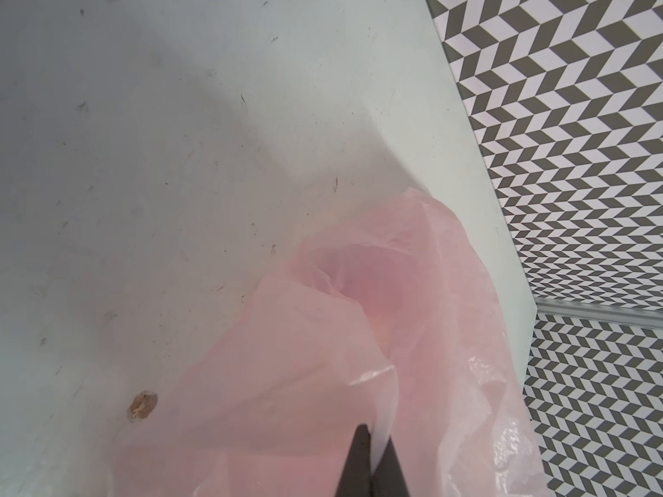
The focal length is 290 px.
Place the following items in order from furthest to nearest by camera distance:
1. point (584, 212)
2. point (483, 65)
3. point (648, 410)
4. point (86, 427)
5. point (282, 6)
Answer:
point (648, 410) → point (584, 212) → point (483, 65) → point (282, 6) → point (86, 427)

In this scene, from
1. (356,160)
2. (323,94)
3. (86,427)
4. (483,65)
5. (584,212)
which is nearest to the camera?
(86,427)

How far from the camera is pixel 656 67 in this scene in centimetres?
27.2

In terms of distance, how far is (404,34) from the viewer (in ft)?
0.876

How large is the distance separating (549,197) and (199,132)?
0.531 meters

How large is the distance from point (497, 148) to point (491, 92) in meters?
0.090

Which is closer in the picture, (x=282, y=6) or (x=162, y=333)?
(x=162, y=333)

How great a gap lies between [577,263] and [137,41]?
74.9 cm

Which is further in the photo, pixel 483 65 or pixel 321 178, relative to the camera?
pixel 483 65

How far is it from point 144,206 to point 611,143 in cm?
50.2

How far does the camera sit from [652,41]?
0.852ft

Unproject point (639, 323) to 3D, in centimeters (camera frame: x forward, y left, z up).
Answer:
(61.6, -73.7, -16.4)

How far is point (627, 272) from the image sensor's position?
0.528 m

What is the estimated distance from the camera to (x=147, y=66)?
141 millimetres

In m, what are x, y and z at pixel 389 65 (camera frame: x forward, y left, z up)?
(0.256, -0.052, 0.145)

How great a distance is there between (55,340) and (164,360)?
1.54 inches

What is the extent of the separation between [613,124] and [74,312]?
20.33 inches

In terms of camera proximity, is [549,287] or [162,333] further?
[549,287]

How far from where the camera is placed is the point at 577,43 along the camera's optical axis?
0.948 ft

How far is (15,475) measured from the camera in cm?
11.4

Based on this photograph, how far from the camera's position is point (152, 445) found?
14.0 cm

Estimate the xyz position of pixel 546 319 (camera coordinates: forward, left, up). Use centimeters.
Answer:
(75.4, -60.6, -18.5)

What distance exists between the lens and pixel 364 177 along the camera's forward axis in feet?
0.791
